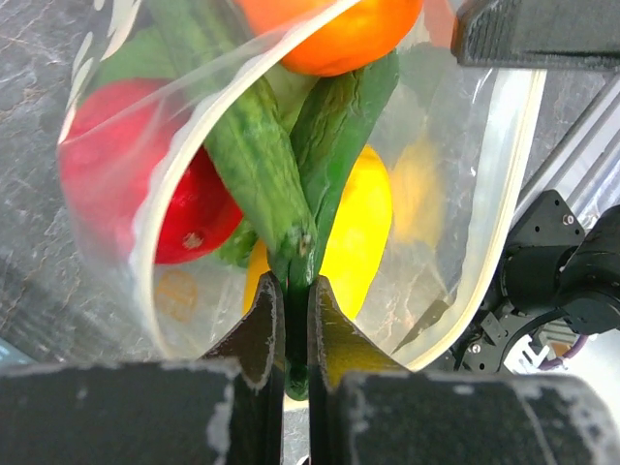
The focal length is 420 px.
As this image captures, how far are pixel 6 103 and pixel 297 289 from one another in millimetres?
254

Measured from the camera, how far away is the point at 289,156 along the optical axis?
130mm

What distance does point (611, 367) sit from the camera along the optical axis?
450 millimetres

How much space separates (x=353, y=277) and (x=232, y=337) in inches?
3.73

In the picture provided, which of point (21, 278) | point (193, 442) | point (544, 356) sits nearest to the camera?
point (193, 442)

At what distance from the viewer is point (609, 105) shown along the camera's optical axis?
480mm

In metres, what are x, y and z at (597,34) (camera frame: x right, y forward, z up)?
(0.068, 0.099, 0.047)

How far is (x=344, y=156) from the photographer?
0.466 ft

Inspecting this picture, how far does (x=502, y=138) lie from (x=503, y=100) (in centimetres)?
1.1

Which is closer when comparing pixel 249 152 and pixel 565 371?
pixel 249 152

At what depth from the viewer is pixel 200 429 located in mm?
31

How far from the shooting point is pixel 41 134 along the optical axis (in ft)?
0.881

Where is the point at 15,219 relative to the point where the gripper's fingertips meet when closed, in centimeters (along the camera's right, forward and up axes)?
(-18.3, 11.1, 2.7)

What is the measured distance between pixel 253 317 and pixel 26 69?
0.268m

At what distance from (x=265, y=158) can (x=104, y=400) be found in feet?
0.325

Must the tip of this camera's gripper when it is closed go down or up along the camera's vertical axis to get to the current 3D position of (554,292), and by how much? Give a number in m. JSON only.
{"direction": "down", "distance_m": 0.029}

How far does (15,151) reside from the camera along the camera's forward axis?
0.861ft

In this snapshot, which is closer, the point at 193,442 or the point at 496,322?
the point at 193,442

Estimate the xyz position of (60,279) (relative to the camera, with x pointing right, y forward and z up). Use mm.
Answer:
(-162, 267, -30)

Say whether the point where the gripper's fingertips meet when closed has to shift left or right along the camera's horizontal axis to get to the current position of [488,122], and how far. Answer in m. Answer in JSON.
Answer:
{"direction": "right", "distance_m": 0.056}

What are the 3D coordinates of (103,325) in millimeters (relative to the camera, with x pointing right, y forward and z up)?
(-137, 275, -61)

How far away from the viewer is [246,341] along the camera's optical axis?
3.50 inches

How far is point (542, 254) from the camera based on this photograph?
36.1 cm

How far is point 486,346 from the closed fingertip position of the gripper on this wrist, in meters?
0.296

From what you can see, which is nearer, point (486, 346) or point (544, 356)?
point (486, 346)

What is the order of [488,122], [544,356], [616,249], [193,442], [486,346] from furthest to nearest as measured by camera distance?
[544,356]
[486,346]
[616,249]
[488,122]
[193,442]
